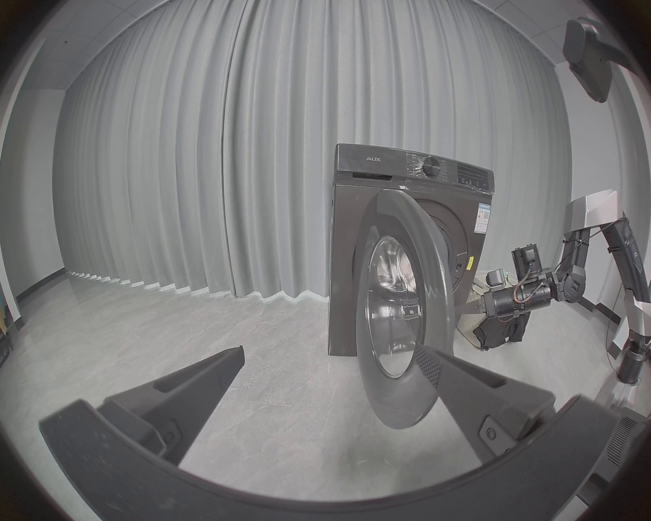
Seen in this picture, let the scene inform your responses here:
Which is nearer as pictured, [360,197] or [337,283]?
[360,197]

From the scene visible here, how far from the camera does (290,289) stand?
121.6cm

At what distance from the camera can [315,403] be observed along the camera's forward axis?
0.557m

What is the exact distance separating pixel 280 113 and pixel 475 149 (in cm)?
127.6

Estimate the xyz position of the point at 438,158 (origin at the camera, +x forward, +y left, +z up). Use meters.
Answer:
(0.472, -0.361, 0.323)

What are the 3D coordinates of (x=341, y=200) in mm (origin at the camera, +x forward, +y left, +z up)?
(531, -50, 183)

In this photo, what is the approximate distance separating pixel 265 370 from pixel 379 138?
4.401 ft

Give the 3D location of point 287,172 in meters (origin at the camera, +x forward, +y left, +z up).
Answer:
(0.951, 0.217, 0.495)

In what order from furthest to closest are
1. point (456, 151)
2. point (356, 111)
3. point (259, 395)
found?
point (456, 151), point (356, 111), point (259, 395)

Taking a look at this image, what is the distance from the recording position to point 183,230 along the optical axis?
104.1 centimetres

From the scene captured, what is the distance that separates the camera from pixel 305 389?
2.015 feet

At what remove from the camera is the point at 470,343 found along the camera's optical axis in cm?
77.8

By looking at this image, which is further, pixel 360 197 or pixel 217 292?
pixel 217 292

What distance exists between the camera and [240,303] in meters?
1.141

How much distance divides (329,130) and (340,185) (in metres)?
0.622

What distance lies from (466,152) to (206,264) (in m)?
1.943

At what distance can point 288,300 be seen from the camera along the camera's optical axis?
1.219 metres

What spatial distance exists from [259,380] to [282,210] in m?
0.888

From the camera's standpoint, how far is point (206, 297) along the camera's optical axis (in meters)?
1.168

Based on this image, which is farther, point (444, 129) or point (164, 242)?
point (164, 242)

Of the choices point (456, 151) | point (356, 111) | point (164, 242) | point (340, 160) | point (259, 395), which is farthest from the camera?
point (164, 242)

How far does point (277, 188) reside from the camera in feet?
3.310

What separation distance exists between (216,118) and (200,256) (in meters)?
0.923
